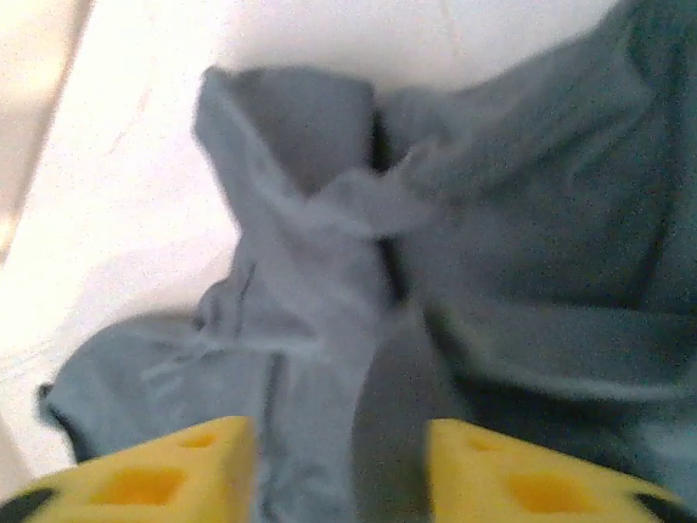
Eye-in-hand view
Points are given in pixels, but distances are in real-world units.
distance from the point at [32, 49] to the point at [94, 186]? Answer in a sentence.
The segment joining the point at [32, 49] and the point at [94, 186] has a length of 9 cm.

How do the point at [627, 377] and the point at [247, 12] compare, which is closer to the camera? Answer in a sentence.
From the camera's viewpoint, the closer of the point at [627, 377] and the point at [247, 12] is the point at [627, 377].

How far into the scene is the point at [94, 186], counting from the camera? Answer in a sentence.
Relative to the camera, the point at [94, 186] sits at a depth of 33 cm.

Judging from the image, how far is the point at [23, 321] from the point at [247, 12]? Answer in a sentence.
From the point at [23, 321] to the point at [247, 12] it is 43 cm.

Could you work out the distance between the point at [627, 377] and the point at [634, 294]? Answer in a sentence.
The 3D distance between the point at [627, 377] and the point at [634, 294] comes to 3 cm.

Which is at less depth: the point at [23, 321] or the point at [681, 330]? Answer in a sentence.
In the comparison between the point at [23, 321] and the point at [681, 330], the closer to the camera is the point at [681, 330].

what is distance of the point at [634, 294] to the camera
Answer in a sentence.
The point at [634, 294] sits 16 cm from the camera.

